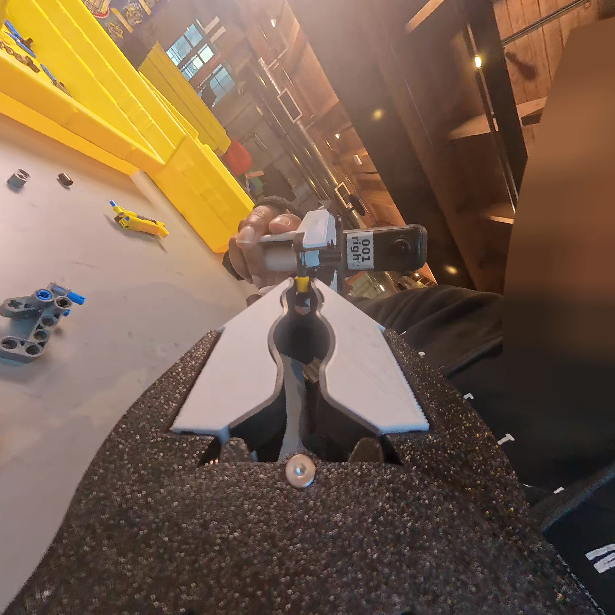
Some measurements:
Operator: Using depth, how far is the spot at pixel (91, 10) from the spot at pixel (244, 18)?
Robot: 5.48 m
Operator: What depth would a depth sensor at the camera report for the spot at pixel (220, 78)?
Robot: 4.35 m
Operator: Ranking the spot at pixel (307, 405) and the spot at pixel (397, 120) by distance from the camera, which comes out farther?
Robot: the spot at pixel (397, 120)
